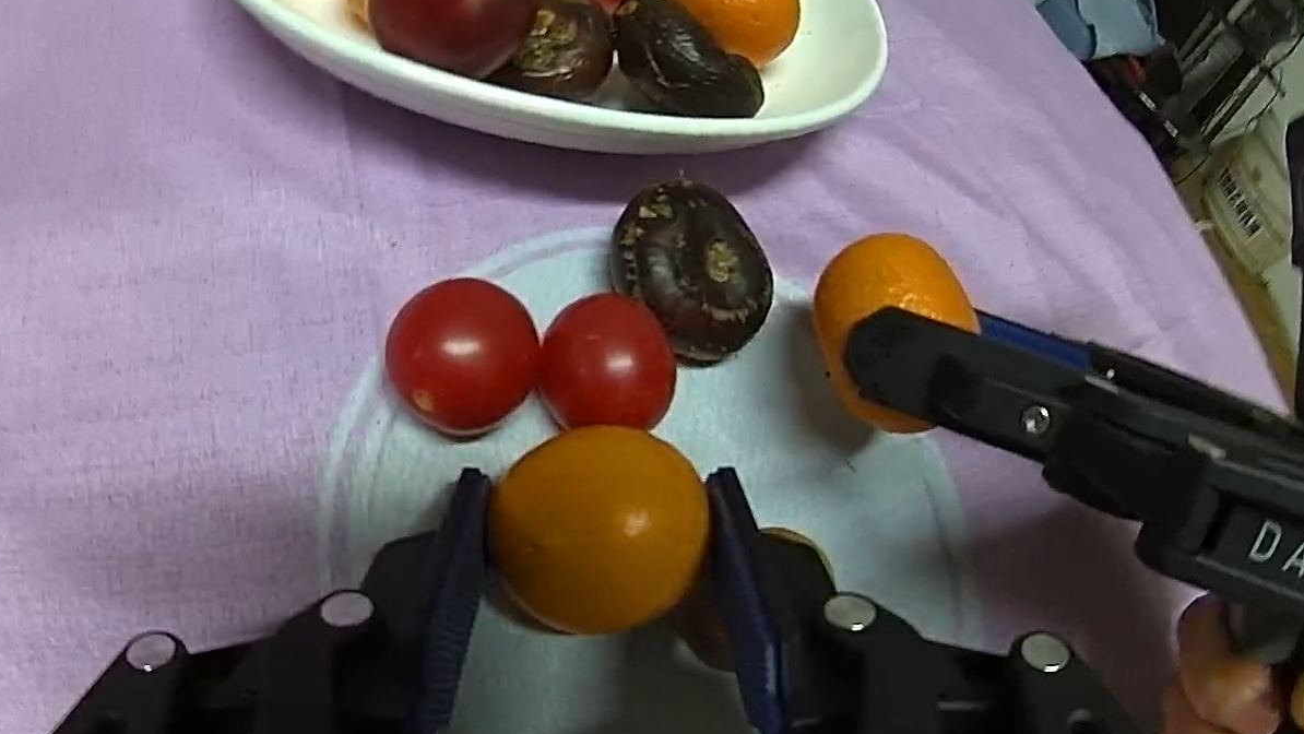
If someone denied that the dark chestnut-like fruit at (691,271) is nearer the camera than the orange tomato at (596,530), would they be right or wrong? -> right
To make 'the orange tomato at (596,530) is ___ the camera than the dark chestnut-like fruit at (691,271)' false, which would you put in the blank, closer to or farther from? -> farther from
